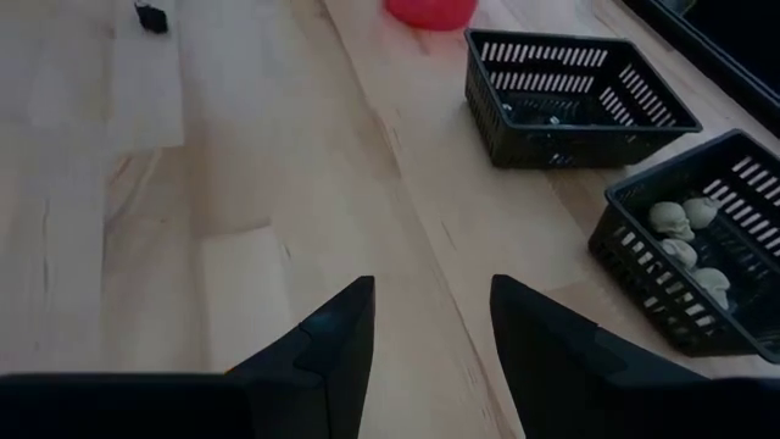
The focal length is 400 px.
the black basket @ <575, 105> width - 0.158 m.
camera range to the black basket @ <575, 105> - 0.354 m.
